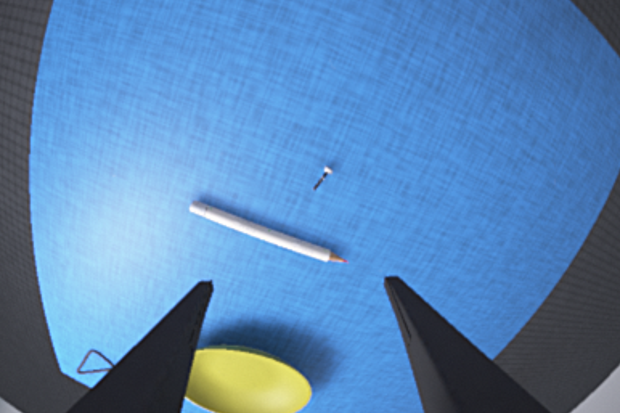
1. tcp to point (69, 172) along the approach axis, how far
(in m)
About 0.127 metres along the axis.
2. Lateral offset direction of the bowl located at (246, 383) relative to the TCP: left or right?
Left, as far as I can tell.
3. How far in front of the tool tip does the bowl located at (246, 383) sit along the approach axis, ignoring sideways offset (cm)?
Roughly 12.6 centimetres ahead of the tips.
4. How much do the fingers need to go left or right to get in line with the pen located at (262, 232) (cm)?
Something like 2.8 centimetres to the left.
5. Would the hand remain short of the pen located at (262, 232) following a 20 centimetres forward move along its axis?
no
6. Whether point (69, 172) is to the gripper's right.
no
